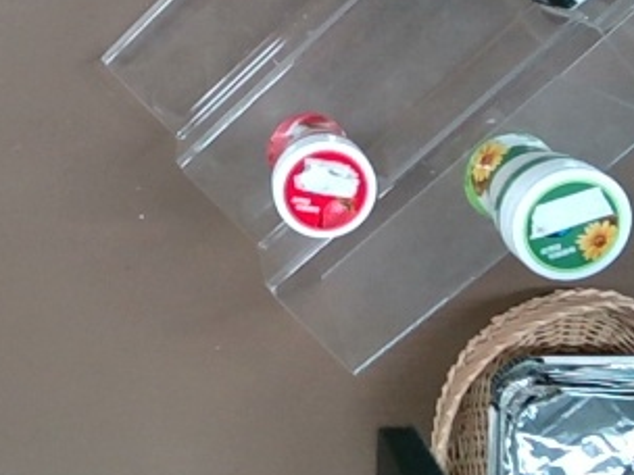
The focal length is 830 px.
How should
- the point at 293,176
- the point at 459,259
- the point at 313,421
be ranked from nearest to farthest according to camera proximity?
1. the point at 293,176
2. the point at 459,259
3. the point at 313,421

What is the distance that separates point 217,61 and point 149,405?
0.280 m

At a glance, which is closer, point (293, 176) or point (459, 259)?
point (293, 176)

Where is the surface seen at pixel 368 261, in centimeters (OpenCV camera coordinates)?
(3.3, 1.6, 57.1)

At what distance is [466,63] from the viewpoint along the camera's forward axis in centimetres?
59.4

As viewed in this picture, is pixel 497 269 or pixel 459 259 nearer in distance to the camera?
pixel 459 259

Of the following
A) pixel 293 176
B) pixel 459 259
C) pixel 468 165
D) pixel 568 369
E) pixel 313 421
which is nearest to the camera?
pixel 293 176

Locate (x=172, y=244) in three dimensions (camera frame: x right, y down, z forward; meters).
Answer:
(-0.109, 0.006, 0.620)

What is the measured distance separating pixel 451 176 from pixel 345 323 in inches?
4.78

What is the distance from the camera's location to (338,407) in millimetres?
681

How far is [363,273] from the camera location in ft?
1.878

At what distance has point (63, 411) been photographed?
2.158 ft

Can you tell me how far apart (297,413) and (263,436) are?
0.109ft

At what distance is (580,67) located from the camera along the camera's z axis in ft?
1.674

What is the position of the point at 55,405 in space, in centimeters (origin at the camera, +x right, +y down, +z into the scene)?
(-20.8, 13.4, 65.5)

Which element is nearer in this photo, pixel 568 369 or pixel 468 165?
pixel 468 165

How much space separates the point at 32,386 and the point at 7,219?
140 millimetres

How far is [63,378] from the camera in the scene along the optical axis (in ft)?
2.125

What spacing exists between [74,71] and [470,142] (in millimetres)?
280

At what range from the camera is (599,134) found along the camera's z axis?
51.7 cm

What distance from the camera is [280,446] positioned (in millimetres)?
687

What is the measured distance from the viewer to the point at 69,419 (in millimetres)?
661

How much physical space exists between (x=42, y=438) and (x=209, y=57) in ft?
1.108
